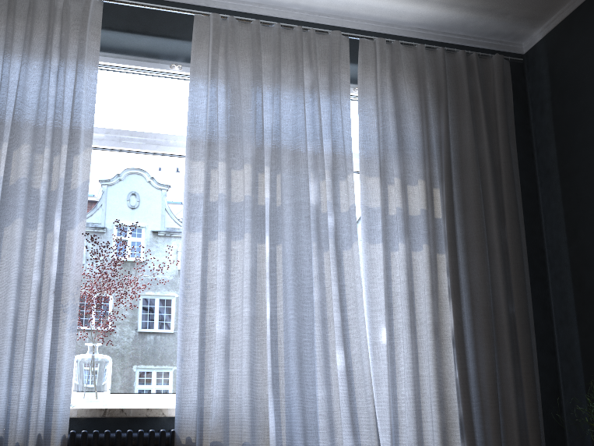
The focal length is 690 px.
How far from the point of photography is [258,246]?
323cm

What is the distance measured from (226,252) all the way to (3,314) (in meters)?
0.99

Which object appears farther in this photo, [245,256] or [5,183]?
[245,256]

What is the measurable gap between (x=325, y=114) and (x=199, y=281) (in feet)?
3.65

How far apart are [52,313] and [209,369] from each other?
28.1 inches

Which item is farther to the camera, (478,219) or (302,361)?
(478,219)

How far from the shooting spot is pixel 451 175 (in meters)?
3.63

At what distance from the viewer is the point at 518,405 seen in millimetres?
3357

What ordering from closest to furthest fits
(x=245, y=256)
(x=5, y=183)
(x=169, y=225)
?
(x=5, y=183), (x=245, y=256), (x=169, y=225)

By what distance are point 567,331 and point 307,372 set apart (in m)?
1.52

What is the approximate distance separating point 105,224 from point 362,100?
58.3 inches

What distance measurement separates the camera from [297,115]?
11.5 ft

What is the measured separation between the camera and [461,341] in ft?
11.1

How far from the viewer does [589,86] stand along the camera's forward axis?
3.65 meters

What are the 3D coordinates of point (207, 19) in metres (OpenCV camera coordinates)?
(-0.46, -1.04, 3.54)

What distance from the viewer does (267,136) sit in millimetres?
3454

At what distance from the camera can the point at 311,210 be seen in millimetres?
3390

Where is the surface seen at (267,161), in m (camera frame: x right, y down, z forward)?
(-0.15, -0.30, 3.42)

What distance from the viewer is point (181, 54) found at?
3.80m

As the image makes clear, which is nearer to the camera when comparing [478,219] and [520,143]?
[478,219]

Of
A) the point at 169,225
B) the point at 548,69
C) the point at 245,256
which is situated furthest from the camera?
the point at 548,69

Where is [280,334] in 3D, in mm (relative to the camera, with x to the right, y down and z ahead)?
(-74, 508, 3136)

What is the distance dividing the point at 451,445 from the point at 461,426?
124 mm
